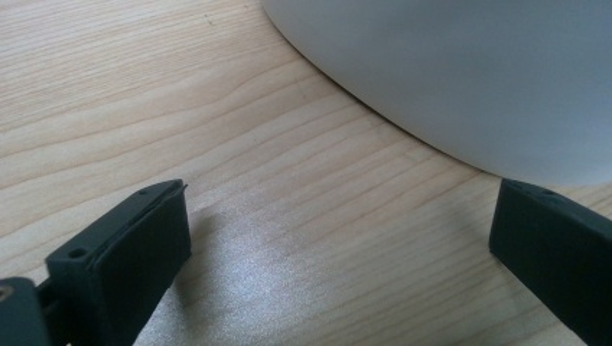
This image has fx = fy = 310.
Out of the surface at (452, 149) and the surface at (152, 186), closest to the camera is the surface at (152, 186).
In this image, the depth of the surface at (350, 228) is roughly 10.1 cm.
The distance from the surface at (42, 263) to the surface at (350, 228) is 9.7 cm.
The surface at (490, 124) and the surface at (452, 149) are 1.5 cm apart.
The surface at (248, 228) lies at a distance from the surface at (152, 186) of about 3.3 cm.
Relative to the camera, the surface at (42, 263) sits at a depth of 9.6 cm.
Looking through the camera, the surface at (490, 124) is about 9.5 cm away.
